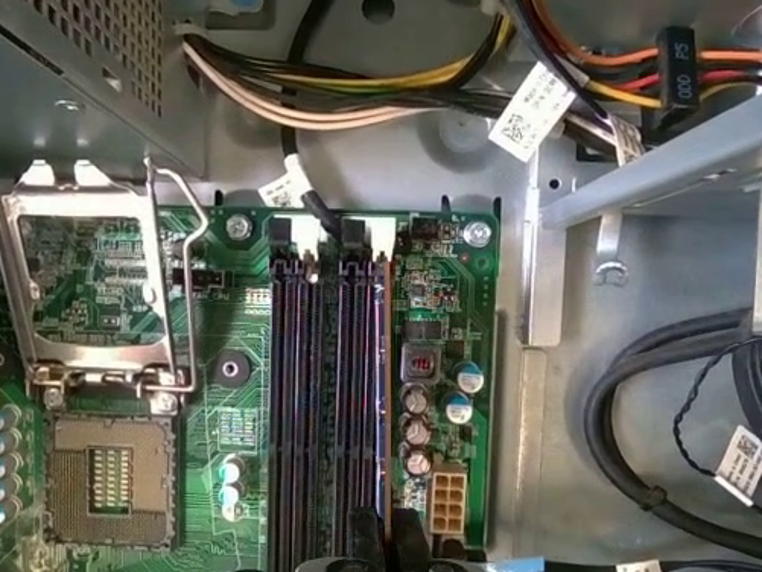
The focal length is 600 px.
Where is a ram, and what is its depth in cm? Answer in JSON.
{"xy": [384, 411], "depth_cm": 17.4}
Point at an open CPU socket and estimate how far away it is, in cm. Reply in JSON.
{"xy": [107, 479], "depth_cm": 19.0}
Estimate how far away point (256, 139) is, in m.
0.19
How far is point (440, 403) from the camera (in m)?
0.18
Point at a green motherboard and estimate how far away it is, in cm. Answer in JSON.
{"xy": [238, 428], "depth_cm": 18.9}
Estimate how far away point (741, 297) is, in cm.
19.2
